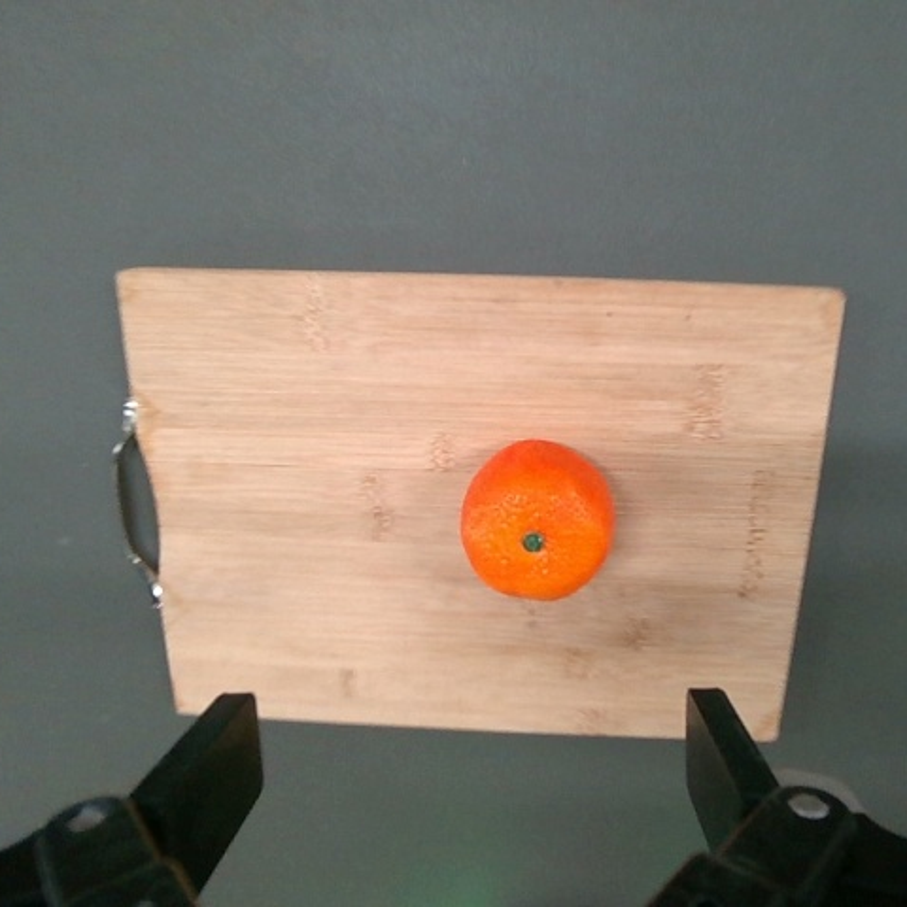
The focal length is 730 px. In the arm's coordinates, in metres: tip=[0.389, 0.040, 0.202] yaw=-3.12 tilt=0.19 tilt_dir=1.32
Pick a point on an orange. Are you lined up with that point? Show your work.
Orange: pixel (539, 518)
Going straight down, the gripper lands at: (513, 519)
Offset right in the image: about 0.011 m
Offset up in the image: about 0.000 m
Image right, in the arm's axes = (cos(yaw), sin(yaw)) = (cos(-3.12), sin(-3.12)) = (-1.000, -0.022)
Image up, in the arm's axes = (-sin(yaw), cos(yaw)) = (0.022, -1.000)
Move = offset right * image right + offset up * image up = 0.011 * (-1.000, -0.022) + 0.000 * (0.022, -1.000) = (-0.011, 0.000) m
Target = tip + move = (0.389, 0.040) + (-0.011, 0.000) = (0.378, 0.040) m
Distance to move = sqrt((-0.011)^2 + 0.000^2) = 0.011 m
Lined up (within 0.02 m)? 0.011 < 0.02, so yes
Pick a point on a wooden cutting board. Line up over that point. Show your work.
Wooden cutting board: pixel (324, 410)
Going straight down, the gripper lands at: (513, 519)
Offset right in the image: about -0.093 m
Offset up in the image: about 0.036 m
Image right, in the arm's axes = (cos(yaw), sin(yaw)) = (cos(-3.12), sin(-3.12)) = (-1.000, -0.022)
Image up, in the arm's axes = (-sin(yaw), cos(yaw)) = (0.022, -1.000)
Move = offset right * image right + offset up * image up = -0.093 * (-1.000, -0.022) + 0.036 * (0.022, -1.000) = (0.094, -0.034) m
Target = tip + move = (0.389, 0.040) + (0.094, -0.034) = (0.483, 0.006) m
Distance to move = sqrt(0.094^2 + (-0.034)^2) = 0.100 m
Lined up before the move (within 0.02 m)? 0.100 >= 0.02, so no
